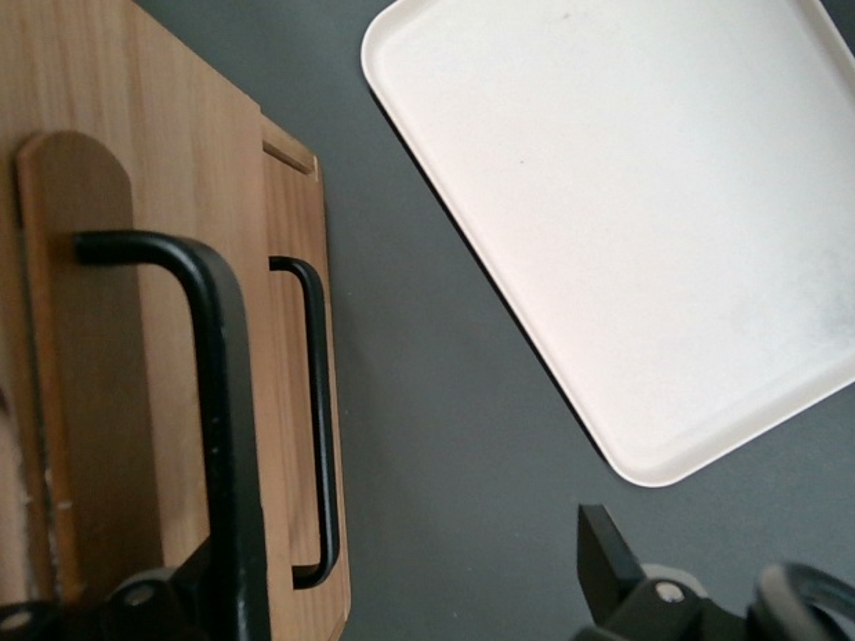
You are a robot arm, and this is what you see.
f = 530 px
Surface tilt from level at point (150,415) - 87°
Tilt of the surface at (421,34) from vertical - 89°
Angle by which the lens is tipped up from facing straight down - 8°
